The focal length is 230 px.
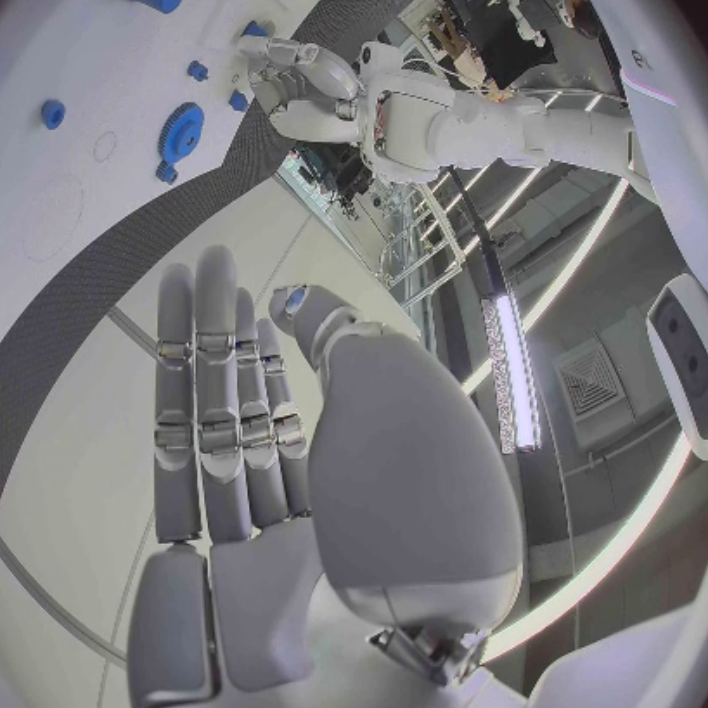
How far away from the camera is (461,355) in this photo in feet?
6.977

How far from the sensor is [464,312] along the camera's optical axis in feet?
7.543

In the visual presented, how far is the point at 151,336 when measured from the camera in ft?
2.688

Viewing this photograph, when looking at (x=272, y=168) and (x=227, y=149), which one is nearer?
(x=227, y=149)

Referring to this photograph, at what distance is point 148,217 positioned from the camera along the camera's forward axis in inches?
8.72

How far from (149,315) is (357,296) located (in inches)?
41.47

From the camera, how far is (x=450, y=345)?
7.374ft

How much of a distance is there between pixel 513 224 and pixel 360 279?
7.871ft

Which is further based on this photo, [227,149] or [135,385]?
[135,385]

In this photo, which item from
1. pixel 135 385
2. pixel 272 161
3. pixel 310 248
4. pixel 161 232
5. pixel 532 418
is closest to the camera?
pixel 161 232

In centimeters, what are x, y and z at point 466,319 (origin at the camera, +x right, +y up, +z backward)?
(115.2, 29.3, -224.8)

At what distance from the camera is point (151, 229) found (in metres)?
0.248

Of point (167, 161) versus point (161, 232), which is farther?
point (161, 232)

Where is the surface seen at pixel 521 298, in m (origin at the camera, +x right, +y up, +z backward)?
(1.614, 0.446, -1.920)

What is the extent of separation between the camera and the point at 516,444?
0.479 metres

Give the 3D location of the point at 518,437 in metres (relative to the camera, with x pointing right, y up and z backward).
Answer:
(0.406, -0.153, -0.480)

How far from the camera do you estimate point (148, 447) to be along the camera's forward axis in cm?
78.8

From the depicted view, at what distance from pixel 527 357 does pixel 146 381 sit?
4.598 feet

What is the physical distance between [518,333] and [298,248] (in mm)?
983

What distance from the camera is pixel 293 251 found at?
1.092 meters

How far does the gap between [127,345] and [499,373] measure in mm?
1390

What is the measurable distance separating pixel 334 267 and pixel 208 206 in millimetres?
809

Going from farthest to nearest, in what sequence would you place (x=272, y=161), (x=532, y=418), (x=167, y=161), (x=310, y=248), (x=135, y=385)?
(x=310, y=248) > (x=135, y=385) > (x=272, y=161) > (x=532, y=418) > (x=167, y=161)
